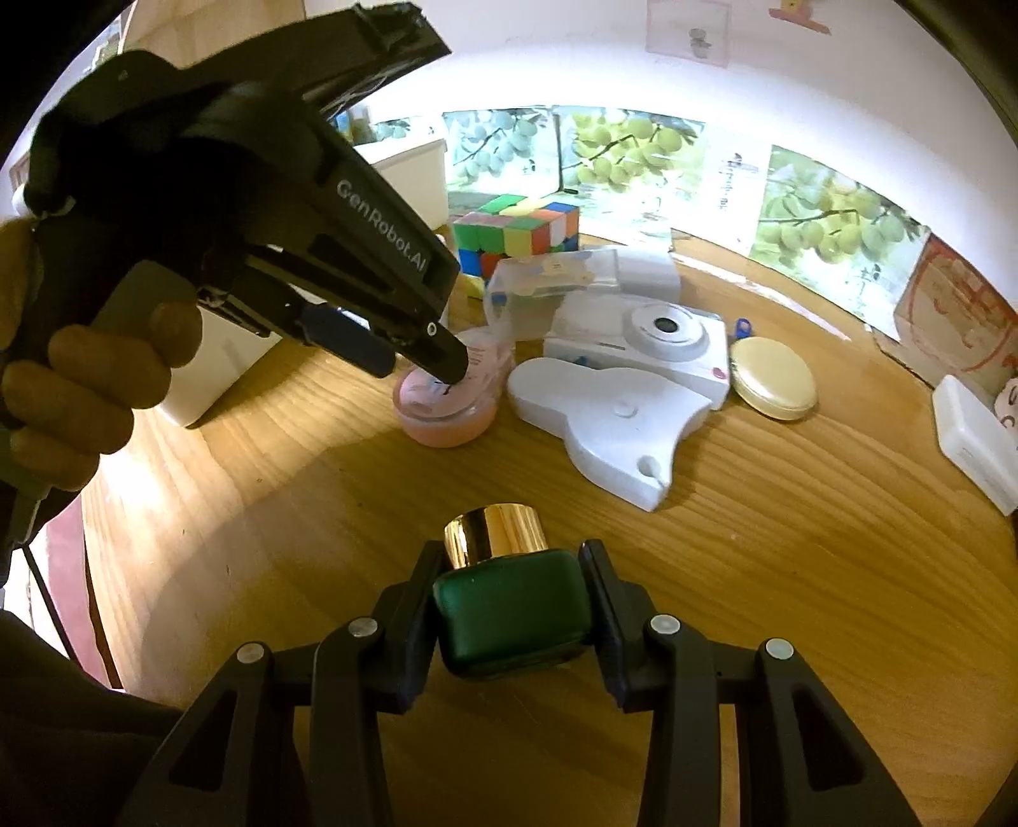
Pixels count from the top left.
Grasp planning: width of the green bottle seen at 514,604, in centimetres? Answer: 3.5 centimetres
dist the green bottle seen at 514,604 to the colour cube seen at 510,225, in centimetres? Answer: 18.3 centimetres
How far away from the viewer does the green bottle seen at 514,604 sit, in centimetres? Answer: 8.4 centimetres
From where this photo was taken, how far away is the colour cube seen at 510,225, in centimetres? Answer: 18.4 centimetres
